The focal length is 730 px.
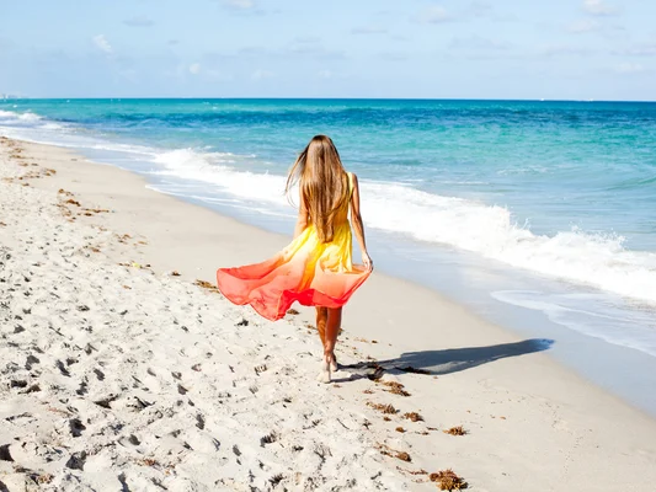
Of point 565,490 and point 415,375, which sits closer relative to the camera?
point 565,490

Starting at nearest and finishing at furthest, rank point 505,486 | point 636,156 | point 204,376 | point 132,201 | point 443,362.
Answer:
point 505,486
point 204,376
point 443,362
point 132,201
point 636,156

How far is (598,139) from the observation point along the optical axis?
35.5 m

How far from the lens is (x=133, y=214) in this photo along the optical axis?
39.7 feet

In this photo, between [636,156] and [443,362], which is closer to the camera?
[443,362]

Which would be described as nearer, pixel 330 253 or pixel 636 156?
pixel 330 253

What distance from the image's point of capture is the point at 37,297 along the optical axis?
6304mm

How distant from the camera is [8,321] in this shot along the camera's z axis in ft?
17.9

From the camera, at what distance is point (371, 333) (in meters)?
6.81

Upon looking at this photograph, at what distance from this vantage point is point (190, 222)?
11743 mm

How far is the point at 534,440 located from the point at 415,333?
7.83 feet

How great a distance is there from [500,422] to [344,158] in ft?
73.1

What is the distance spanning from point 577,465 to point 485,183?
1503 cm

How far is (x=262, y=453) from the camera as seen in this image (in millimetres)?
3991

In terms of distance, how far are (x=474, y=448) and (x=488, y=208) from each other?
31.5 ft

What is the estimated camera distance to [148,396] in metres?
4.54

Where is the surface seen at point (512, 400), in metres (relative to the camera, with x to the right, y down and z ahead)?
(1.33, 1.11, 5.28)

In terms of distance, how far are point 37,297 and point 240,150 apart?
23011 mm

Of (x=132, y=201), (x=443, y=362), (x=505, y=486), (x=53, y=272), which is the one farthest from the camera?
(x=132, y=201)

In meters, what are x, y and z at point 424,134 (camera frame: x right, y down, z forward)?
(5.30, -6.15, 40.52)

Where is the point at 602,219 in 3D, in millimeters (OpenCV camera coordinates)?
(4946, -477, 13268)

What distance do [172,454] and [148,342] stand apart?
1.93 m

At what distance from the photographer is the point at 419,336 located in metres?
6.81
